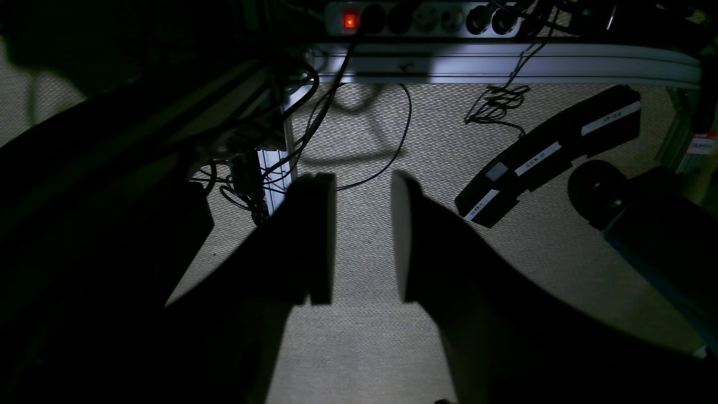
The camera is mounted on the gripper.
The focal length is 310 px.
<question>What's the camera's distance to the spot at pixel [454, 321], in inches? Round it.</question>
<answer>around 3 in</answer>
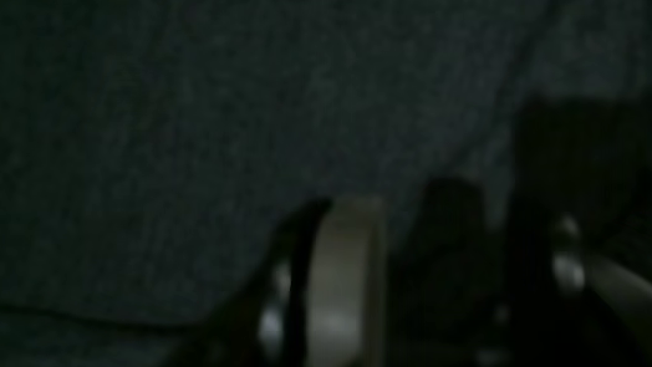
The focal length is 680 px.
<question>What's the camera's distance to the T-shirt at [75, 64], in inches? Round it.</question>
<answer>around 8 in</answer>
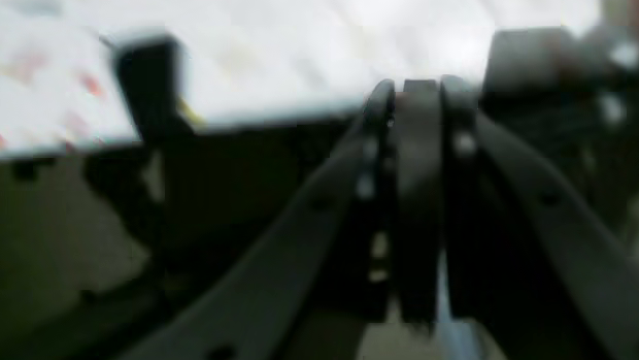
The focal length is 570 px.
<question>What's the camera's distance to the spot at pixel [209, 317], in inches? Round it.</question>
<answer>around 3 in</answer>
